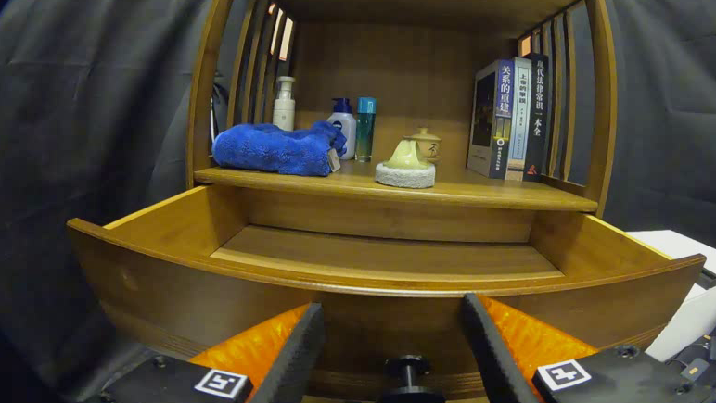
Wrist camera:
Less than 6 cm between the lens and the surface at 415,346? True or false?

False.

